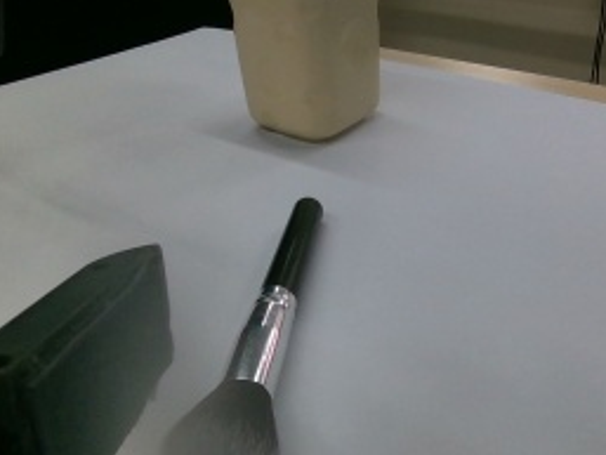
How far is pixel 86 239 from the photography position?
295mm

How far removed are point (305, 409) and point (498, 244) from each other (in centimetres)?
12.8

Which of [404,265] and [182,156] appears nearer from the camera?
[404,265]

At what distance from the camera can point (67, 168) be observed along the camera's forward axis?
37.3 centimetres

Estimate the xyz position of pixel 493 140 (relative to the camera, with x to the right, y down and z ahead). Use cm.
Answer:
(13.2, -6.0, 34.1)

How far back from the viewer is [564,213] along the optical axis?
263mm

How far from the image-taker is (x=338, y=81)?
342 mm

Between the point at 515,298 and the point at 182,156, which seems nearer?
the point at 515,298

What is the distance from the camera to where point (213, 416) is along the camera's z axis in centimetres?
16.6

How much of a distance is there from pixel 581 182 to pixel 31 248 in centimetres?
31.0

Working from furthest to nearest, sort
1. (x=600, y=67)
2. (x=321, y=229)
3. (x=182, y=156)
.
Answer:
(x=600, y=67), (x=182, y=156), (x=321, y=229)

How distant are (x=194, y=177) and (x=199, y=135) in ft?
0.225

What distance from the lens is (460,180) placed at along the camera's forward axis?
0.993 ft

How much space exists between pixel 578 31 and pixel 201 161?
4.317 ft

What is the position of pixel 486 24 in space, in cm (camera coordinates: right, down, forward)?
(54.1, -59.9, 144.9)

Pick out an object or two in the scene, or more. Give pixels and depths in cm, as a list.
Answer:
- cup (305, 45): 32.1 cm
- makeup brush (277, 300): 21.2 cm

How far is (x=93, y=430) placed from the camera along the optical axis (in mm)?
69

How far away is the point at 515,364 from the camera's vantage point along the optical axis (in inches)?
7.36
